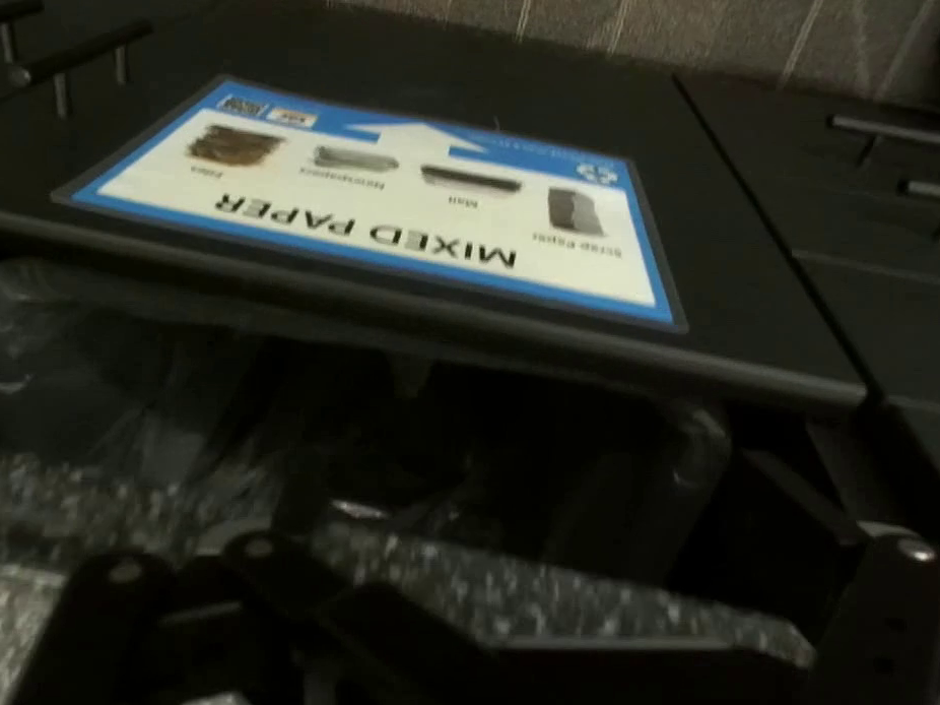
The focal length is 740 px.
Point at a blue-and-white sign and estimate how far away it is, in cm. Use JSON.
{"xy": [500, 211], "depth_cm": 40.5}
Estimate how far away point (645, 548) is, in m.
0.41
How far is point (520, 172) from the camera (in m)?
0.46
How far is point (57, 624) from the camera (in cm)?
9.6
